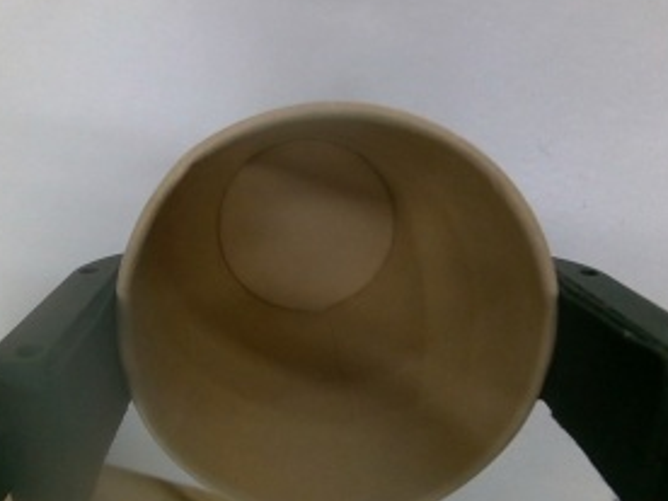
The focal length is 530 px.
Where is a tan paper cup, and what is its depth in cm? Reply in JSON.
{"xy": [337, 294], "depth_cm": 18.0}
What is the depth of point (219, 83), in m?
0.200
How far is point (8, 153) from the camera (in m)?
0.209
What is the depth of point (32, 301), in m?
0.226
